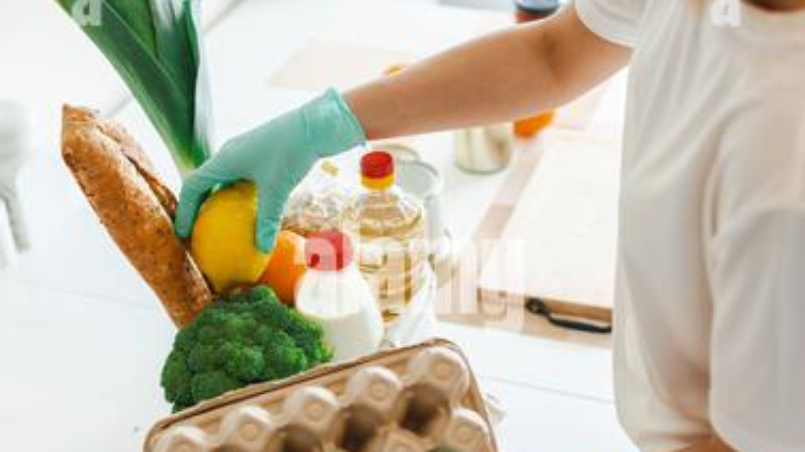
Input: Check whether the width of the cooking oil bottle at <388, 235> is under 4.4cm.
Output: No.
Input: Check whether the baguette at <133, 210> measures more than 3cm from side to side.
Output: Yes.
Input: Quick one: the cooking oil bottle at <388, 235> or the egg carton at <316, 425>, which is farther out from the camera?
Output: The cooking oil bottle.
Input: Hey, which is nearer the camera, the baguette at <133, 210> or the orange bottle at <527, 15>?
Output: The baguette.
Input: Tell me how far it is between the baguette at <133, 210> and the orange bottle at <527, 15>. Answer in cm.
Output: 71cm.
